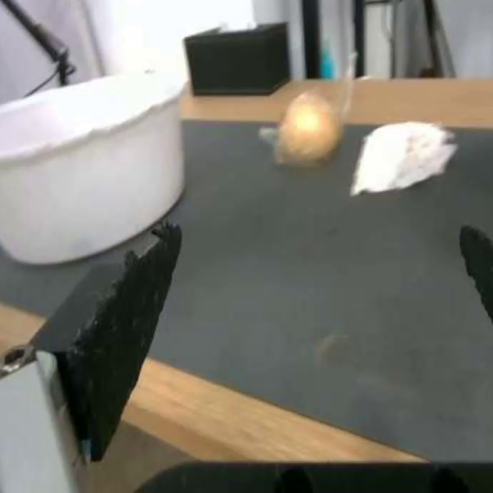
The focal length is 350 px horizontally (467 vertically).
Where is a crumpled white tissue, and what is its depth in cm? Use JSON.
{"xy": [404, 154], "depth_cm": 40.1}
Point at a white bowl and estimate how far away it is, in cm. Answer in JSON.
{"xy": [75, 164], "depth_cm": 29.1}
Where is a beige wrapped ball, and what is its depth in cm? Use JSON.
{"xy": [308, 126], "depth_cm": 42.5}
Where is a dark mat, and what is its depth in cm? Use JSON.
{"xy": [311, 265], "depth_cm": 29.7}
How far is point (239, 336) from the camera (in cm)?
24.9
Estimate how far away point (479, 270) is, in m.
0.117
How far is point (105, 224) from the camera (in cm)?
32.6
